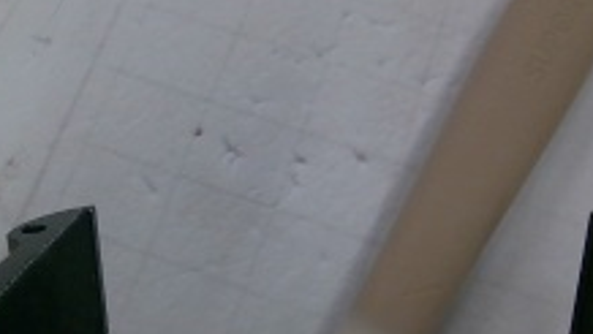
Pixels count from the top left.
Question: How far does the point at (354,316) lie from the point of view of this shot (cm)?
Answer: 12.3

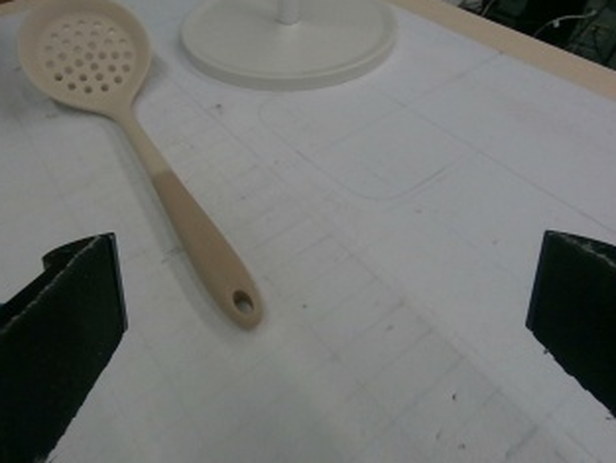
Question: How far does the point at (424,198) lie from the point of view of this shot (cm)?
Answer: 27.9

